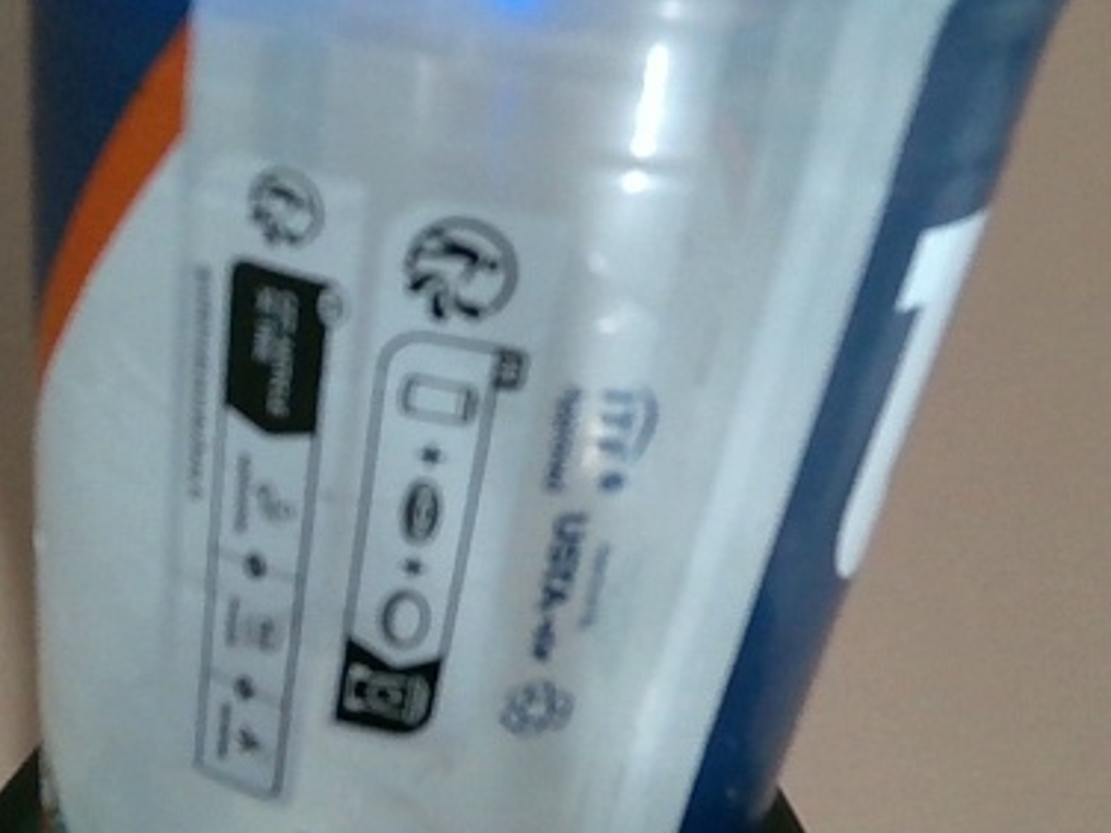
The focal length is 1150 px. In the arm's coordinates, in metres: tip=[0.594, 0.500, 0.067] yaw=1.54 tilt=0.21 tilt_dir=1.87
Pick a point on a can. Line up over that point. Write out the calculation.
Can: at (497, 435)
Where the gripper would land: (398, 763)
Error right in the image: about -0.003 m
Error up in the image: about 0.057 m
Image right, in the arm's axes = (cos(yaw), sin(yaw)) = (cos(1.54), sin(1.54)) = (0.031, 1.000)
Image up, in the arm's axes = (-sin(yaw), cos(yaw)) = (-1.000, 0.031)
Move = error right * image right + error up * image up = -0.003 * (0.031, 1.000) + 0.057 * (-1.000, 0.031) = (-0.057, -0.001) m
Goal = tip + move = (0.594, 0.500) + (-0.057, -0.001) = (0.537, 0.499) m
Length of the move = sqrt((-0.057)^2 + (-0.001)^2) = 0.057 m
Lined up already (within 0.02 m)? 0.057 >= 0.02, so no
